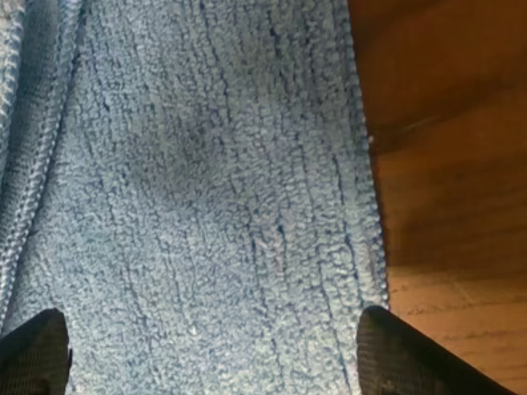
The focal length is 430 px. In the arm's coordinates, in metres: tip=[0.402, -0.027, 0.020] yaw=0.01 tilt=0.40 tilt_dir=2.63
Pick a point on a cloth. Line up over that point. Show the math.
Cloth: at (75, 146)
Where the gripper would land: (241, 286)
Gap right in the image ≈ -0.052 m
Gap up in the image ≈ 0.037 m
Image right, in the arm's axes = (cos(yaw), sin(yaw)) = (cos(0.01), sin(0.01)) = (1.000, 0.010)
Image up, in the arm's axes = (-sin(yaw), cos(yaw)) = (-0.010, 1.000)
Move = gap right × image right + gap up × image up = -0.052 × (1.000, 0.010) + 0.037 × (-0.010, 1.000) = (-0.052, 0.036) m
New position = tip + move = (0.402, -0.027) + (-0.052, 0.036) = (0.350, 0.009) m
Length of the move = √((-0.052)² + 0.036²) = 0.063 m
Lined up already (within 0.02 m)? 0.063 ≥ 0.02, so no
